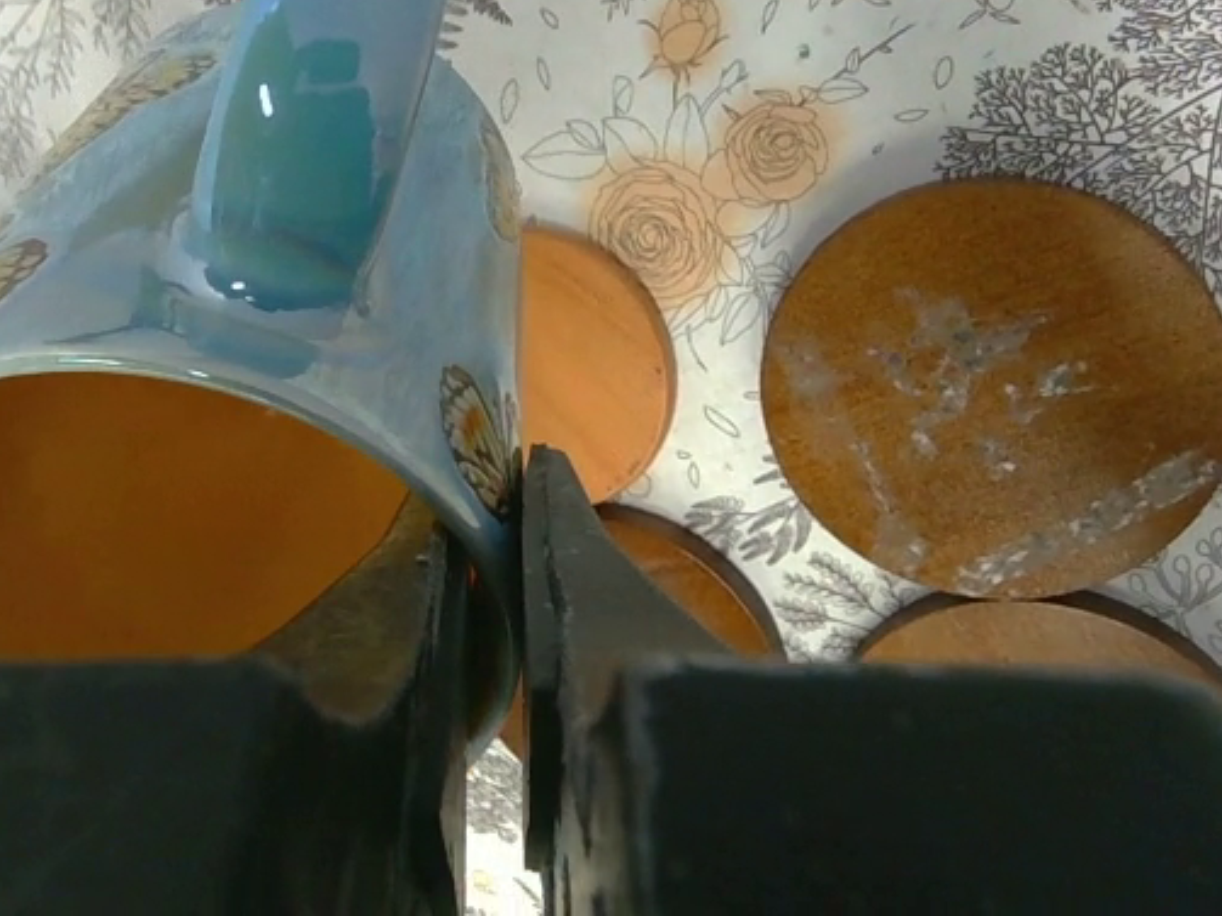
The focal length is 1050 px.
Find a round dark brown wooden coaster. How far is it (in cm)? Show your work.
Location: (997, 392)
Edges: (1000, 181), (1000, 596)
Size in pixels = 596 - 181 = 415 px
Physical size ≈ 10.7 cm
Distance from the camera = focal length · physical size / size in pixels = 1050 · 10.7 / 415 = 27.1 cm
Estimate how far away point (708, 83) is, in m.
0.279
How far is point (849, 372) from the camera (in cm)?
27.2
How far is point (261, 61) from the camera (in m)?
0.096
